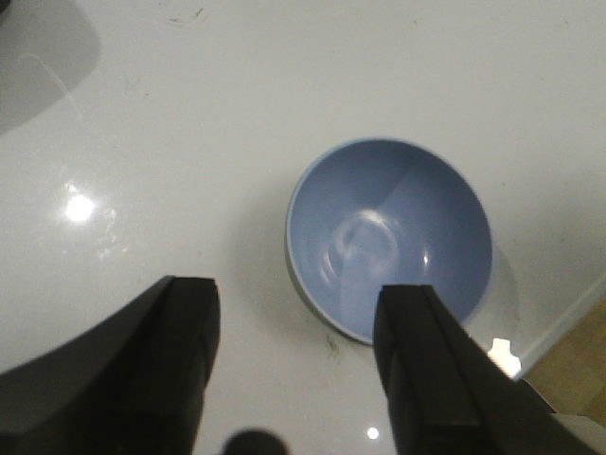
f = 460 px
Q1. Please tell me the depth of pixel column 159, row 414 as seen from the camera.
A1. The depth is 7.6 cm.

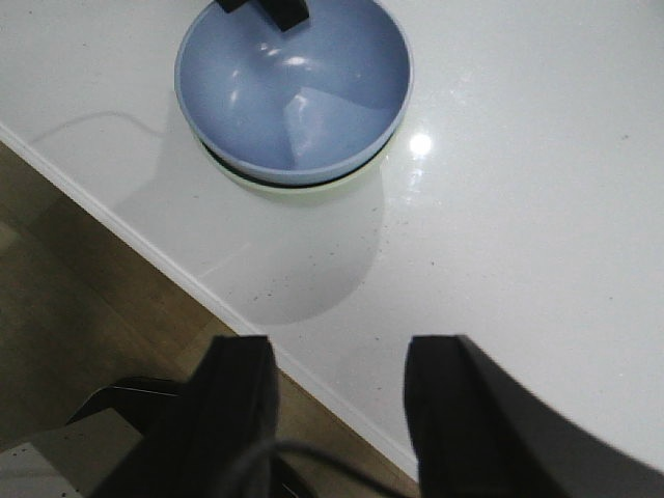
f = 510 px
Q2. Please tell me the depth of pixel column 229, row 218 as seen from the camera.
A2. The depth is 34.9 cm.

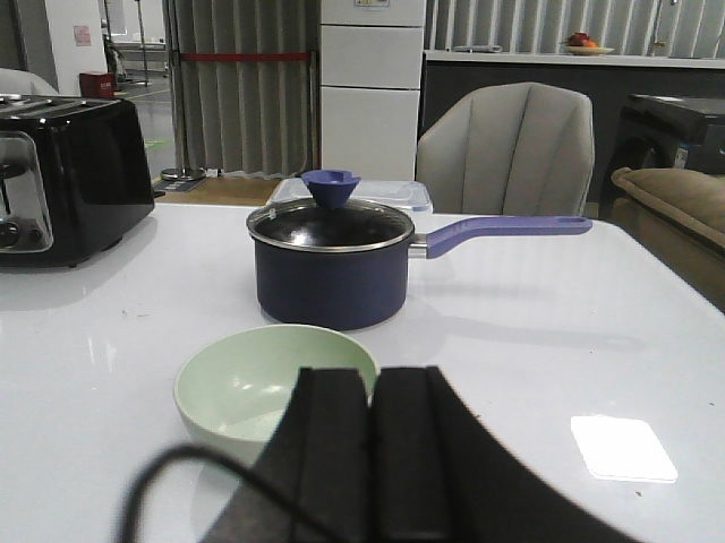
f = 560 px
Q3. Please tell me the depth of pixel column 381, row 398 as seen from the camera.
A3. The depth is 10.6 cm.

